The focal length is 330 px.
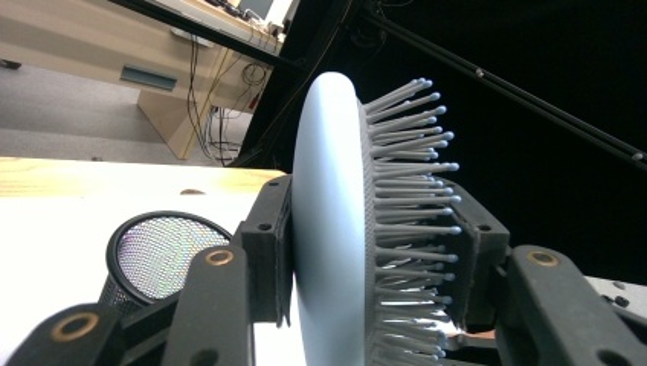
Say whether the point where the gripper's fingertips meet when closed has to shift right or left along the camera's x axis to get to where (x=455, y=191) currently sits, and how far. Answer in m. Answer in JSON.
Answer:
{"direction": "right", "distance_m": 0.028}

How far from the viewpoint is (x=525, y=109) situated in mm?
1038

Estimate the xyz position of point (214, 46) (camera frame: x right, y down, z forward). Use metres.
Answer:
(-0.470, -0.584, 1.409)

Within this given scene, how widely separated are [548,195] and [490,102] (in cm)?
34.9

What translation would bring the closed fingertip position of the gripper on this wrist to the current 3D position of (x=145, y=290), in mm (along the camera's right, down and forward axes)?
(-110, 53, 71)

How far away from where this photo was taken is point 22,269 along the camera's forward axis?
250mm

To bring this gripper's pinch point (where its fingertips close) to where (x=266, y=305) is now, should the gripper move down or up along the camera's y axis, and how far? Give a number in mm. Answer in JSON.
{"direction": "down", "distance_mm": 22}

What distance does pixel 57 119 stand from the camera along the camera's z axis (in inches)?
56.61

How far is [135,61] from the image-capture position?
126.8 centimetres

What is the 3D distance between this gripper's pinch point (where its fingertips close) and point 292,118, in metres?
1.36

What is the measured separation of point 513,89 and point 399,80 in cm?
43.3

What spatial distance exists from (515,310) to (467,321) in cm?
1.3

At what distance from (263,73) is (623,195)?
4.886 ft

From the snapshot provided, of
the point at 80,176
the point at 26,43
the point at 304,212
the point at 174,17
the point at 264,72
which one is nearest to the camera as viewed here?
the point at 304,212

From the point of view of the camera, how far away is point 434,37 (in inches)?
48.53

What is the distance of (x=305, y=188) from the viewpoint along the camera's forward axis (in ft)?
0.27

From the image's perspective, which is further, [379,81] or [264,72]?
[264,72]

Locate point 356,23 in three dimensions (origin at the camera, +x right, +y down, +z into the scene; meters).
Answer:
(0.133, -0.668, 1.383)

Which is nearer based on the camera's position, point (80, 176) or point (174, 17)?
point (80, 176)

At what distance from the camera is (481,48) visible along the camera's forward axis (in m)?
1.13

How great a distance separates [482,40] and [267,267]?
1295mm

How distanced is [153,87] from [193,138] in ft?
1.05

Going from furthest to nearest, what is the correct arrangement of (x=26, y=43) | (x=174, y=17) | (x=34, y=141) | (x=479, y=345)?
1. (x=34, y=141)
2. (x=26, y=43)
3. (x=174, y=17)
4. (x=479, y=345)

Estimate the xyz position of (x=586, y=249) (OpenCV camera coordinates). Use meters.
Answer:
(0.785, 0.199, 0.983)

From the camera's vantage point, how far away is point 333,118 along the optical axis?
84 mm

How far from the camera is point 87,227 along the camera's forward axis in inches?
12.18

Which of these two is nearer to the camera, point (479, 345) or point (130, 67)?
point (479, 345)
